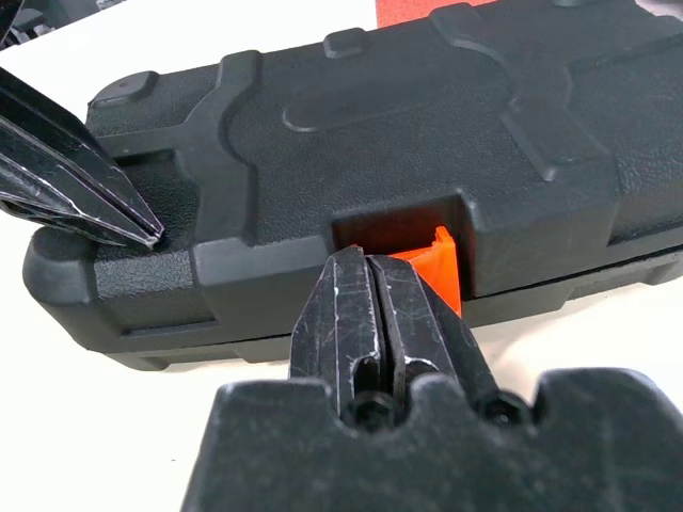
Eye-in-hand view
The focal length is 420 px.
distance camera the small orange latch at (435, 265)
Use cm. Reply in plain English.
The small orange latch at (435, 265) sits about 11 cm away.

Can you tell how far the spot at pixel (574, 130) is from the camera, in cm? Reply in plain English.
Somewhere near 12 cm.

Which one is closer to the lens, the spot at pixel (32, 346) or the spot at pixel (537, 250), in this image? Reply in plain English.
It looks like the spot at pixel (537, 250) is nearer.

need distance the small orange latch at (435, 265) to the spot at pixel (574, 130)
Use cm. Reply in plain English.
5 cm

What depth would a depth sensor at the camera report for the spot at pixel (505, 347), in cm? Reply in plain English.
That's 15 cm.

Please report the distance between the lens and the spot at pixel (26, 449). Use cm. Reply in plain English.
Roughly 15 cm.

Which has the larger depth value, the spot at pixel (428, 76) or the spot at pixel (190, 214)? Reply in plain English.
I think the spot at pixel (428, 76).

